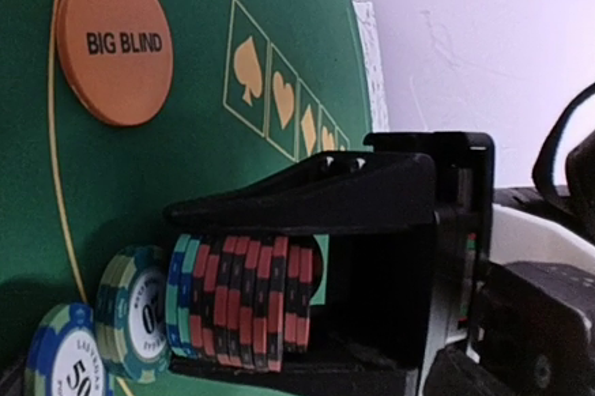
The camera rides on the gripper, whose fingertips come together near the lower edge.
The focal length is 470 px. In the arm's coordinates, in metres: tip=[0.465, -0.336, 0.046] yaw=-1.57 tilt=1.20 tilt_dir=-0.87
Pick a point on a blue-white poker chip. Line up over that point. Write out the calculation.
Blue-white poker chip: at (68, 383)
Going straight down, the gripper lands at: (237, 381)
Offset right in the picture ≈ -0.019 m
Offset up in the picture ≈ -0.002 m
Picture right, in the arm's axes = (cos(yaw), sin(yaw)) = (cos(-1.57), sin(-1.57)) = (0.001, -1.000)
Picture up, in the arm's axes = (-sin(yaw), cos(yaw)) = (1.000, 0.001)
Move = offset right × picture right + offset up × picture up = -0.019 × (0.001, -1.000) + (-0.002) × (1.000, 0.001) = (-0.002, 0.019) m
New position = tip + move = (0.465, -0.336) + (-0.002, 0.019) = (0.463, -0.317) m
Length of the move = √((-0.002)² + 0.019²) = 0.019 m
Lined up to begin with (within 0.02 m)? 0.019 < 0.02, so yes
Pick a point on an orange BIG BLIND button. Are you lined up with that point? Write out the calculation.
Orange BIG BLIND button: at (113, 30)
Going straight down, the gripper lands at: (237, 381)
Offset right in the picture ≈ -0.002 m
Offset up in the picture ≈ 0.090 m
Picture right, in the arm's axes = (cos(yaw), sin(yaw)) = (cos(-1.57), sin(-1.57)) = (0.001, -1.000)
Picture up, in the arm's axes = (-sin(yaw), cos(yaw)) = (1.000, 0.001)
Move = offset right × picture right + offset up × picture up = -0.002 × (0.001, -1.000) + 0.090 × (1.000, 0.001) = (0.090, 0.002) m
New position = tip + move = (0.465, -0.336) + (0.090, 0.002) = (0.555, -0.334) m
Length of the move = √(0.090² + 0.002²) = 0.090 m
Lined up (within 0.02 m)? 0.090 ≥ 0.02, so no
